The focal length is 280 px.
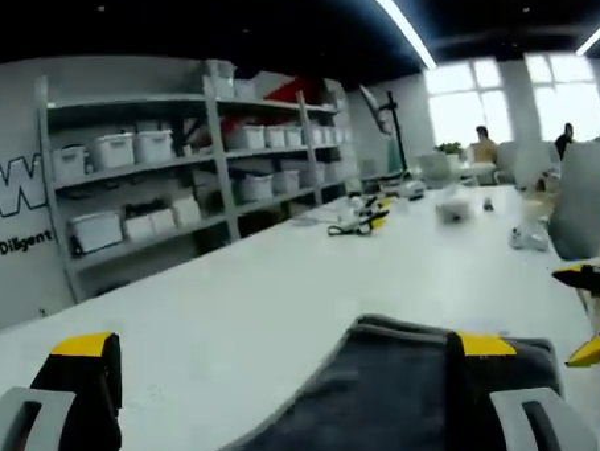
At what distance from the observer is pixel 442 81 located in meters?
4.592

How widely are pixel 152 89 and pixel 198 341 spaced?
2.827 meters

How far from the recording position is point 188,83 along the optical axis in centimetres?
263.5

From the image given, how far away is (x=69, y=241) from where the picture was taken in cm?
164.1

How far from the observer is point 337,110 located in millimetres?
4255

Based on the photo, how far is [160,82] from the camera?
2.435 meters

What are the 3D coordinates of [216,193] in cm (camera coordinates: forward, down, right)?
(306.0, -35.6, -94.7)

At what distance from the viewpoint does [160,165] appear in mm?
1894

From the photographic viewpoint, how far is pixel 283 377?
368 mm

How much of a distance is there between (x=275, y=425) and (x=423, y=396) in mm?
180

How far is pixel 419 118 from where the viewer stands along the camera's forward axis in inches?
198.92

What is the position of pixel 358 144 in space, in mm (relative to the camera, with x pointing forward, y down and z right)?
(5492, -1632, 1219)

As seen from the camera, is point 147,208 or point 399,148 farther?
point 147,208

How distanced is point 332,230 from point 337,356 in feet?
2.562

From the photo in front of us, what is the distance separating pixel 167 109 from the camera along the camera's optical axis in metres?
2.194

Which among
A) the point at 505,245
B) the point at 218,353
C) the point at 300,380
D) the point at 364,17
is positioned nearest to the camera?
the point at 300,380

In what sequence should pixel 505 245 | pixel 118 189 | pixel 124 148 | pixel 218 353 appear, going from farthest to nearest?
pixel 118 189, pixel 124 148, pixel 505 245, pixel 218 353

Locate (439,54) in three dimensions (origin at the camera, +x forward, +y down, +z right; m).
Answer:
(4.377, -3.359, 2.897)

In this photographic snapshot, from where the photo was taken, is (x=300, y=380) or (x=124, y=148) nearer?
(x=300, y=380)

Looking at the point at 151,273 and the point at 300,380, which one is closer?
the point at 300,380

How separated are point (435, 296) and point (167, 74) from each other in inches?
124.56

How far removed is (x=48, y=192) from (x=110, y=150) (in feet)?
1.777

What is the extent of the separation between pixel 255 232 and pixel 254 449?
3.147 metres
